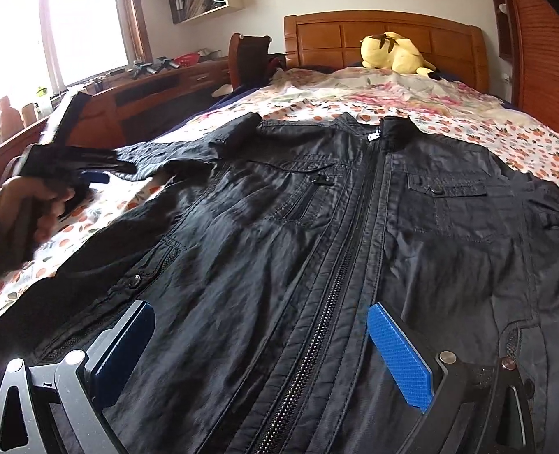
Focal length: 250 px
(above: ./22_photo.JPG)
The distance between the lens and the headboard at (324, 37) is 51.4 inches.
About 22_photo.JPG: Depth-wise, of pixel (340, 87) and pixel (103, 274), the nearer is pixel (103, 274).
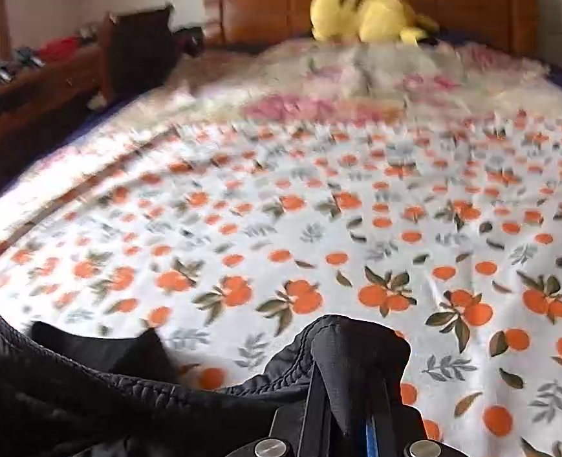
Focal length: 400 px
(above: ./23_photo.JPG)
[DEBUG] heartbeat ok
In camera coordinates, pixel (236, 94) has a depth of 36.6 inches.
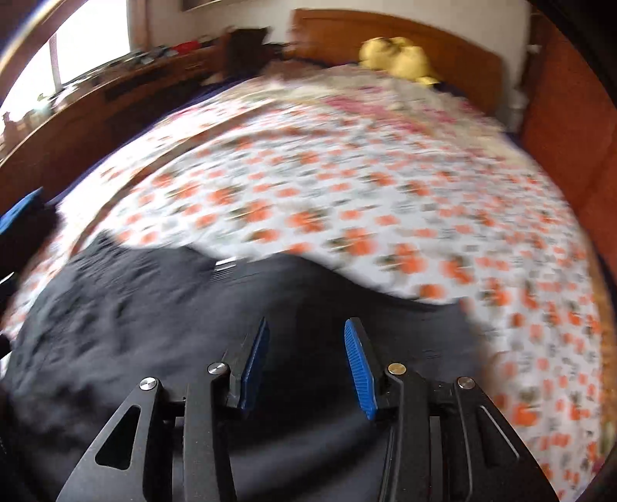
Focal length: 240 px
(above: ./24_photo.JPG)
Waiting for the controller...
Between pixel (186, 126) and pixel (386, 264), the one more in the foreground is pixel (386, 264).
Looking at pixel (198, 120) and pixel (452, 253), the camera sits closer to pixel (452, 253).
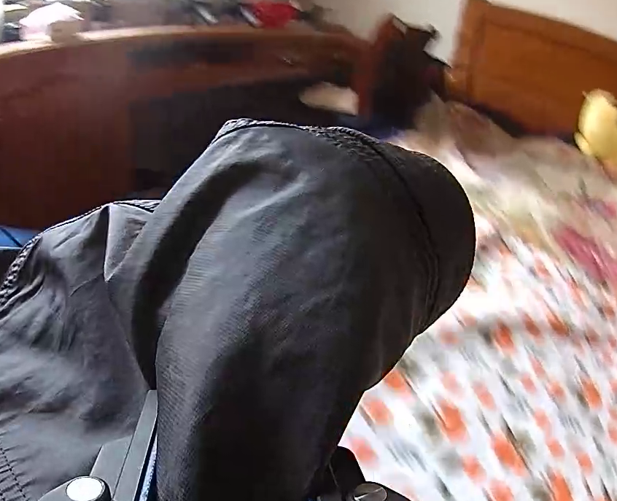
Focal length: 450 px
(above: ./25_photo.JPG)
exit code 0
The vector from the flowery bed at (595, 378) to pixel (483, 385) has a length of 7.3 inches.
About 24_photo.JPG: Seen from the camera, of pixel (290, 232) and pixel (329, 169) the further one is pixel (329, 169).
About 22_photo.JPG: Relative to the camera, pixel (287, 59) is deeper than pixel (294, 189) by 45.4 inches.
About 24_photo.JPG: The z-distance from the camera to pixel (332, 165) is 14.9 inches.
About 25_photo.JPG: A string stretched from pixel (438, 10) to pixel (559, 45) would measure 19.4 inches.
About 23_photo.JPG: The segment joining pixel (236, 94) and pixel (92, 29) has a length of 55.1 inches.
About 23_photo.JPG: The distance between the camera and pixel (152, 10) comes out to 48.3 inches.
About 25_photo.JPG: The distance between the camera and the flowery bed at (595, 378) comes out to 17.9 inches.
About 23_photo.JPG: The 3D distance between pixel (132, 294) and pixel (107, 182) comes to 12.0 inches.
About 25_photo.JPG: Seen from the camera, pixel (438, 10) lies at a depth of 60.6 inches.
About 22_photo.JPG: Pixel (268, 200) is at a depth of 11.9 inches.
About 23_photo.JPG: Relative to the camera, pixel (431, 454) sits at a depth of 2.6 inches.
